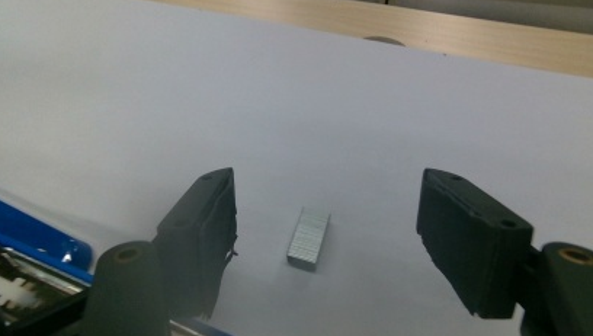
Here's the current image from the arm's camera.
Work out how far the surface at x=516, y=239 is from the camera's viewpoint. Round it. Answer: 6 cm
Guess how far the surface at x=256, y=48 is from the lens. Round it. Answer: 23 cm
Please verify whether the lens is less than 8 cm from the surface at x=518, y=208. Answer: No
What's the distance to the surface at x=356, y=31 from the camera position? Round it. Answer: 28 cm
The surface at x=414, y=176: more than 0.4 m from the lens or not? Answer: No
